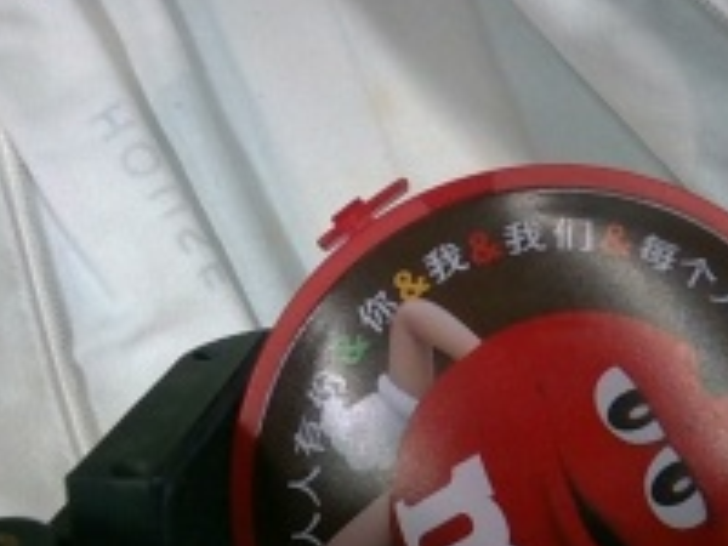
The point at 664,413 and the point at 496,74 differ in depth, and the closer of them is the point at 664,413.
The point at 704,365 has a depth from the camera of 2.7 inches.
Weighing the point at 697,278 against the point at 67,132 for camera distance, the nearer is the point at 697,278.
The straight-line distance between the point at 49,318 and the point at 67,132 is 1.8 inches.
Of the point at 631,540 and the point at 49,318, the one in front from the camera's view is the point at 631,540.
